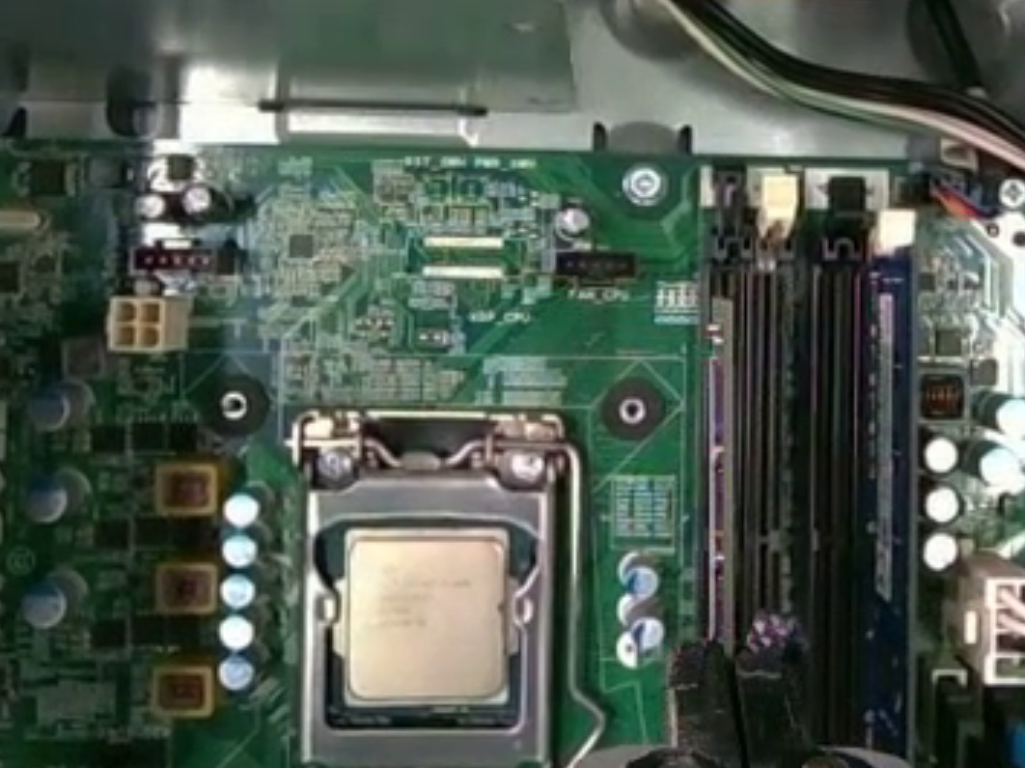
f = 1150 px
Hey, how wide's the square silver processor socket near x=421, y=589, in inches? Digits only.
1.2
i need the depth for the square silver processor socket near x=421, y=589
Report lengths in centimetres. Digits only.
21.2
